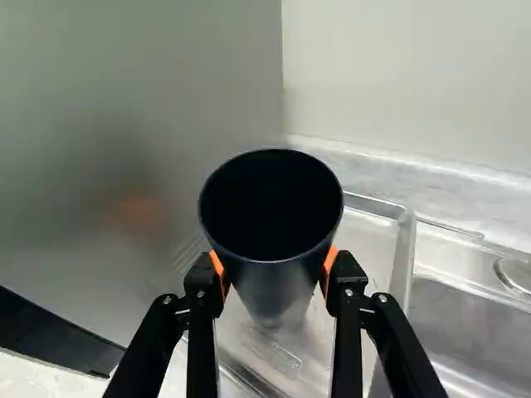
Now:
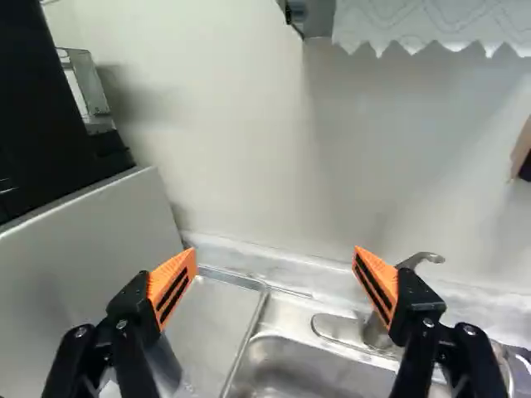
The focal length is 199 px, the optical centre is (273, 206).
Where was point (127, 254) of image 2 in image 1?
[235, 122]
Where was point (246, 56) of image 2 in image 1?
out of view
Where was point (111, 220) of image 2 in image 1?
[221, 35]
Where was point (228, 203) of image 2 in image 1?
[371, 71]
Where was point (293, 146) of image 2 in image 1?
out of view
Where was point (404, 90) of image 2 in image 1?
out of view
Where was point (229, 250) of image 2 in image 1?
[350, 159]
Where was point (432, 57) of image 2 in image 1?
out of view
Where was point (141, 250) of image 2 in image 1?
[249, 126]
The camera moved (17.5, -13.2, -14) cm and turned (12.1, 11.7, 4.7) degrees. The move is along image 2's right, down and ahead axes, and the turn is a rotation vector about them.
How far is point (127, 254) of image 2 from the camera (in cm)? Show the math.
In image 1: (235, 122)
Lens distortion: small
Corrected for the turn = (235, 122) rotated by (-12.1, -11.7, -4.7) degrees = (189, 169)
Parallax in y = 169 - 254 = -85 px
Pixels from centre = 169 - 206 = -37 px
Depth = (focal length · move down - pixels from centre · move ahead) / parallax = (199 · (-13.2) - (-37) · (-14)) / (-85) = (-2626.8 - 518) / (-85) = -3144.8 / (-85) = 37.0 cm
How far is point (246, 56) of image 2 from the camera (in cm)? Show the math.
In image 1: out of view, so can't triangulate
Estimated depth ≈ 32.5 cm
